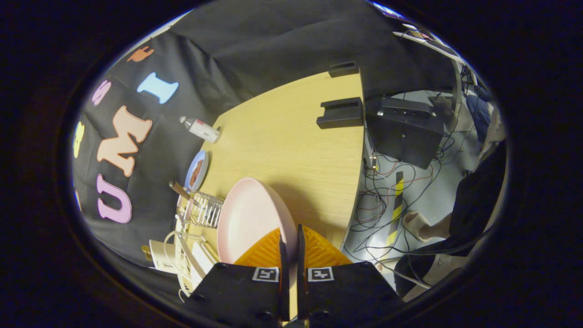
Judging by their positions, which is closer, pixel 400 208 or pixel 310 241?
pixel 310 241

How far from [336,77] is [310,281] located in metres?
0.491

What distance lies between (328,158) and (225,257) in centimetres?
28.9

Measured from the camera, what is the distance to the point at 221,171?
43.9 centimetres

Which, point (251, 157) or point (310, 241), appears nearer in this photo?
point (310, 241)

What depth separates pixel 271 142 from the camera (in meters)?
0.365

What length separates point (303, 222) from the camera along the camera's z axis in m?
0.235

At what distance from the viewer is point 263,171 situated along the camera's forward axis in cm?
33.6

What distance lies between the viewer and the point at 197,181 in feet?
1.545

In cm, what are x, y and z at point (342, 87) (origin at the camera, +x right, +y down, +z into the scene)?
(12.8, -25.0, 32.0)

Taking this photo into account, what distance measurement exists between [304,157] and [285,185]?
0.239 ft

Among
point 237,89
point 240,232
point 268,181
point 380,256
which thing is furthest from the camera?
point 237,89

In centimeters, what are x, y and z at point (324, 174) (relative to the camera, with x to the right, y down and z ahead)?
(5.3, 0.8, 25.4)

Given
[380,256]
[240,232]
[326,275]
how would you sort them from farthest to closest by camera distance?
[380,256], [240,232], [326,275]

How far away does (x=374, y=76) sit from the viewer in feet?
2.002

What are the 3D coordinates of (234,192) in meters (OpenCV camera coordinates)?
(-0.103, 0.043, 0.240)

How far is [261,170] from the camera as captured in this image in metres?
0.342

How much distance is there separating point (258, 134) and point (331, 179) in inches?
10.81

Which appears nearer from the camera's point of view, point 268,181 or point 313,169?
point 313,169

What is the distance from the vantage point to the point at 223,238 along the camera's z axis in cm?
24.1

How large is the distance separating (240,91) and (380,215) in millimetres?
1394

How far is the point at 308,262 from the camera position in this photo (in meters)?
0.080

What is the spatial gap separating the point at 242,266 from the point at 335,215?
175 millimetres
